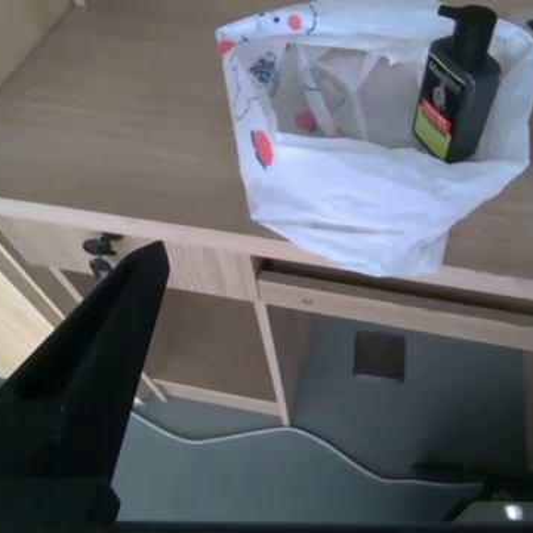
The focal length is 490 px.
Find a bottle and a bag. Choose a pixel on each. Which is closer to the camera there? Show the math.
Bottle: pixel (462, 68), depth: about 39.9 cm
Bag: pixel (354, 193), depth: about 35.5 cm
Depths: 35.5 < 39.9
Closer to the camera: bag
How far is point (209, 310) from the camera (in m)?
1.061
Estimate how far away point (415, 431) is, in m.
1.042
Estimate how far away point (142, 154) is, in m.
0.488
